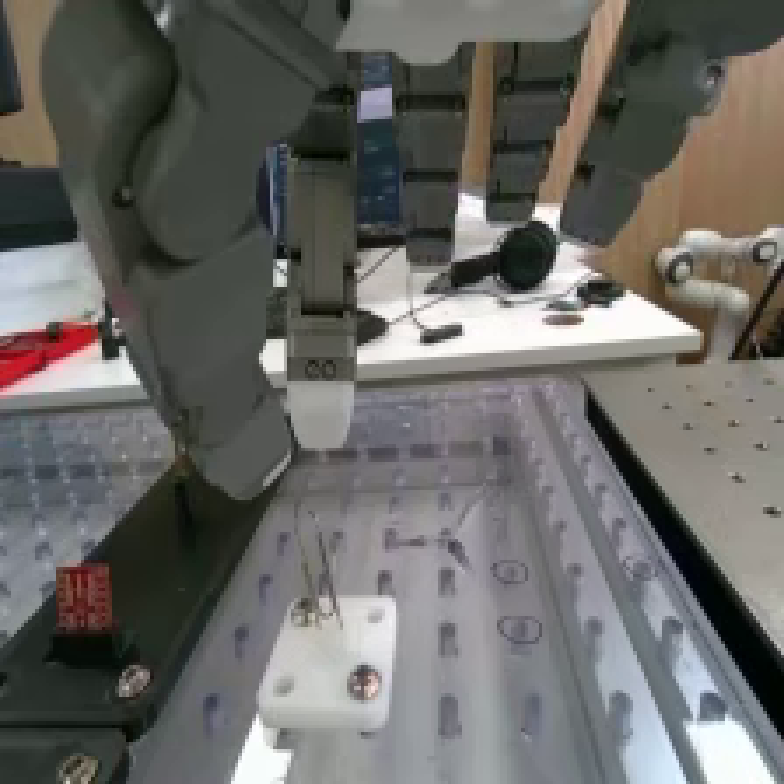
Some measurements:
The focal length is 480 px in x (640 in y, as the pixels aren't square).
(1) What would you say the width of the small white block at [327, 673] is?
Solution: The small white block at [327, 673] has a width of 4.0 cm.
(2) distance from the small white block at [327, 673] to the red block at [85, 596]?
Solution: As the crow flies, the small white block at [327, 673] to the red block at [85, 596] is 8.9 cm.
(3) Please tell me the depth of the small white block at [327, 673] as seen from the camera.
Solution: The distance between the lens and the small white block at [327, 673] is 14.9 cm.
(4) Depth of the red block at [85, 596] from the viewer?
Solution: The range from the camera to the red block at [85, 596] is 16.5 cm.
